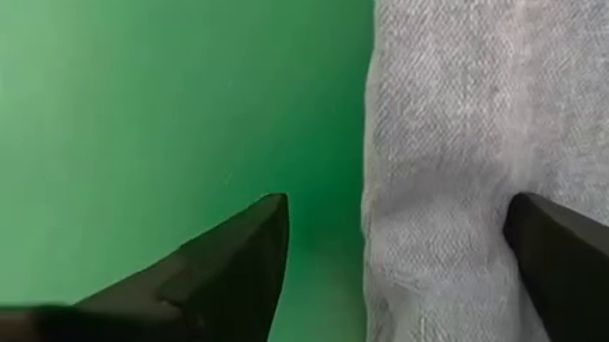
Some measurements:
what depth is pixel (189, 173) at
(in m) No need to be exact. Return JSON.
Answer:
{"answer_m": 0.11}
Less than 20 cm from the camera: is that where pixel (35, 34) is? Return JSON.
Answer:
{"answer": true}
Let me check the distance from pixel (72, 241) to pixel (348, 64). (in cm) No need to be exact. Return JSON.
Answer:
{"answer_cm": 8}
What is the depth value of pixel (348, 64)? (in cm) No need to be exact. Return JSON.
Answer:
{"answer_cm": 11}
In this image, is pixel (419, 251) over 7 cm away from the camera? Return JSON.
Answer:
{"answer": true}
